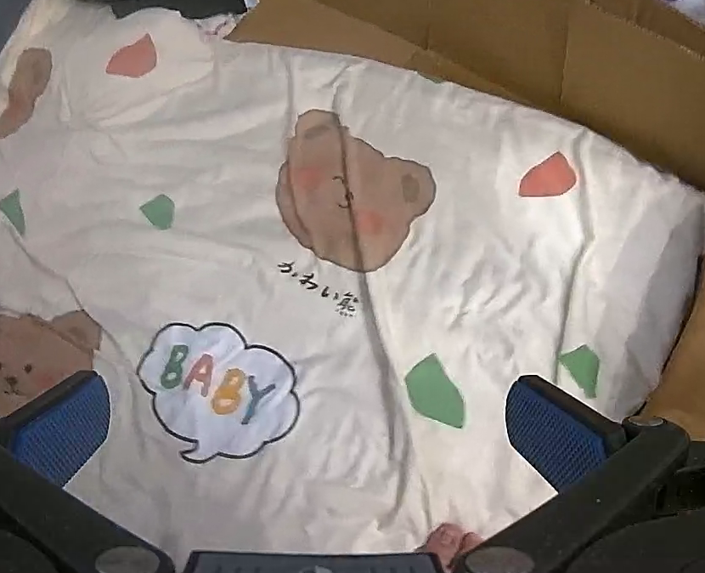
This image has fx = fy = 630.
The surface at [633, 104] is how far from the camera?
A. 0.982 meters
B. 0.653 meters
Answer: B
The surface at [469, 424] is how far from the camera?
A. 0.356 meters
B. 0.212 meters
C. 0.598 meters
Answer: C
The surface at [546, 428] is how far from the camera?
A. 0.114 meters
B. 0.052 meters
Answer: A
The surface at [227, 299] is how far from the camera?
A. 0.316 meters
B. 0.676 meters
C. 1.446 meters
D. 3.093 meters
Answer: B
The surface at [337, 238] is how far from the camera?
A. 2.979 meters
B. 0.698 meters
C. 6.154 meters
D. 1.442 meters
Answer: B
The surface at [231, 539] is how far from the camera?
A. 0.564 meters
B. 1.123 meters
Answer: A
